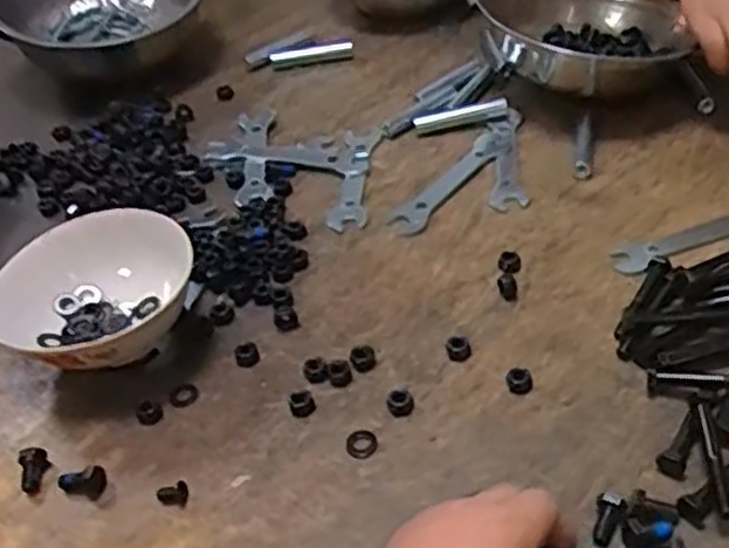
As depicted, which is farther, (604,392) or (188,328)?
(188,328)

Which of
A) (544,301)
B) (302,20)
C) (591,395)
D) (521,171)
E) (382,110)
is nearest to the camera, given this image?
(591,395)

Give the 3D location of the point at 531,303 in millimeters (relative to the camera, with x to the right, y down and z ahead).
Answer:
(122, 22, 583)

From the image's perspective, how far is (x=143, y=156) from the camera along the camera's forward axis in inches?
31.44

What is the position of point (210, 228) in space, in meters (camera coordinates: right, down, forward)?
(-0.127, -0.036, 0.689)

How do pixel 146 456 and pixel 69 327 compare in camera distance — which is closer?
pixel 146 456

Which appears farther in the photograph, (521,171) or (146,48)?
(146,48)

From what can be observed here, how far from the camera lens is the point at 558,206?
0.666 meters

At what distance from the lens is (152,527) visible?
0.478 m

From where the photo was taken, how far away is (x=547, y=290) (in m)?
0.591

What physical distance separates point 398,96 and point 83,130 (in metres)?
0.315

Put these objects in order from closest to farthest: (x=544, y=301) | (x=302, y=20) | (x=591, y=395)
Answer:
1. (x=591, y=395)
2. (x=544, y=301)
3. (x=302, y=20)

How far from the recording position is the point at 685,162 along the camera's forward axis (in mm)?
697

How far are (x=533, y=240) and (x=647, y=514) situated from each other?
0.870 feet

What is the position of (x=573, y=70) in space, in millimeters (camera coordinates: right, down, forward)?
(194, -188, 753)

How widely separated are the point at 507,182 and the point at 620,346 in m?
0.217

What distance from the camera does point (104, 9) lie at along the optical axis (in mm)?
1045

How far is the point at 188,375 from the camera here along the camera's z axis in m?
0.573

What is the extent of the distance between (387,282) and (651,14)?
1.459 feet

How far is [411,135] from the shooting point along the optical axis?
2.579ft

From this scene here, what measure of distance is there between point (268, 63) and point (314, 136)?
165 mm

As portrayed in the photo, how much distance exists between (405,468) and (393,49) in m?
0.573

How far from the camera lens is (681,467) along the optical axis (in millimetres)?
452
